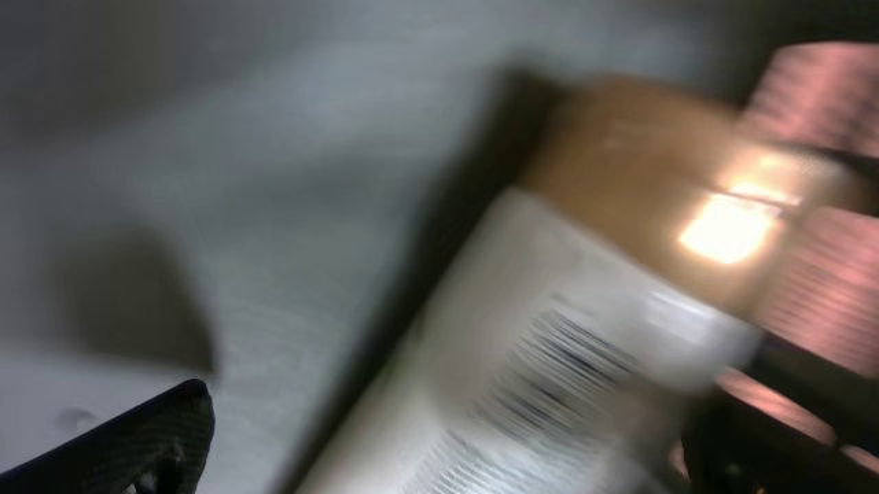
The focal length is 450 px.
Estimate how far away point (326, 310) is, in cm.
10.2
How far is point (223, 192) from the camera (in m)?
0.09
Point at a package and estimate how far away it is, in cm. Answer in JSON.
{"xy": [581, 327], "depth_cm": 7.4}
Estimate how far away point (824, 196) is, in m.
0.07
